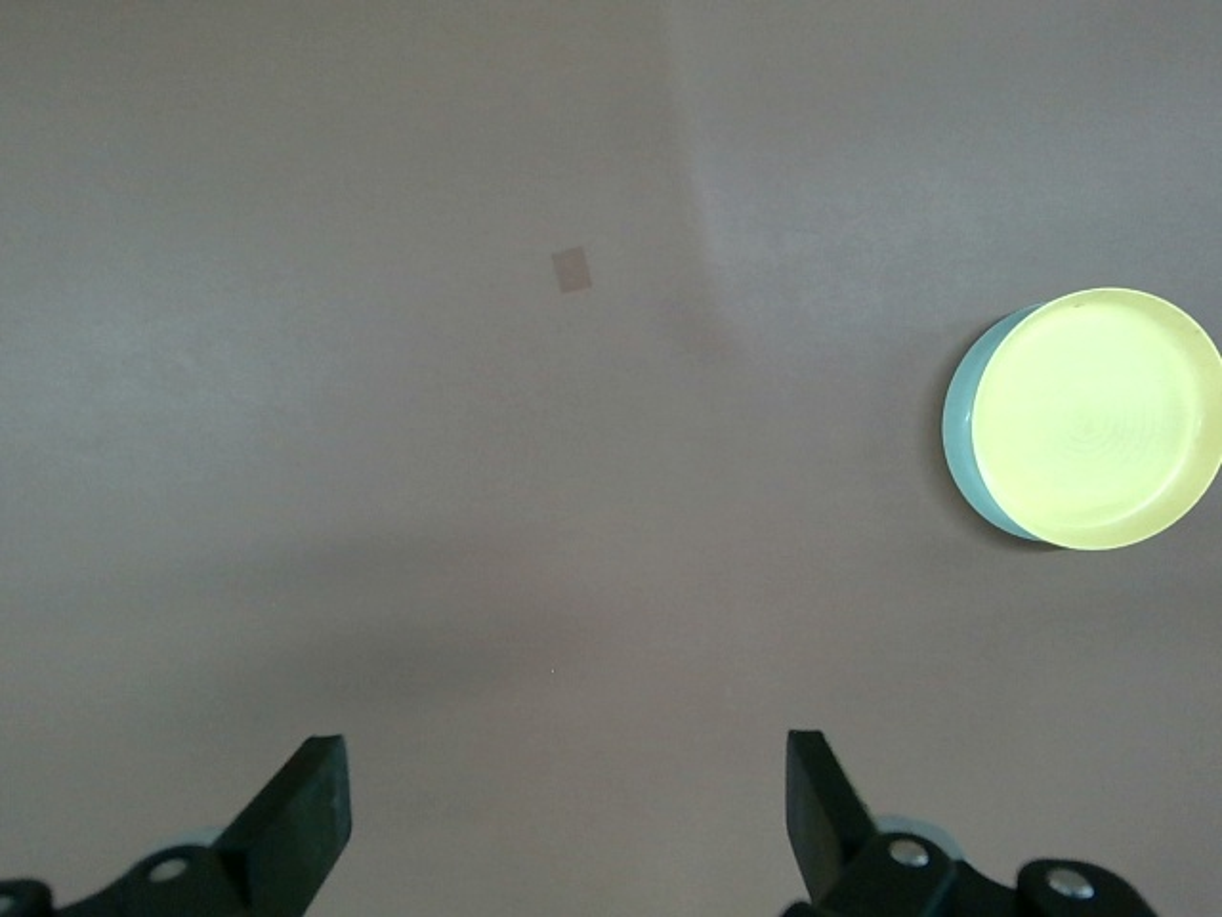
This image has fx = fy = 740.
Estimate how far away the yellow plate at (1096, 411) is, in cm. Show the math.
Actual size ≈ 18.7 cm
Opposite edges: (1096, 291), (1096, 549)
Size in pixels = 549 − 291 = 258 px
Depth = focal length × actual size ÷ size in pixels = 740 × 18.7 ÷ 258 = 53.6 cm
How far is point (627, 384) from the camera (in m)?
0.550
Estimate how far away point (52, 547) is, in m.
0.565
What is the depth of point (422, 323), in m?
0.545
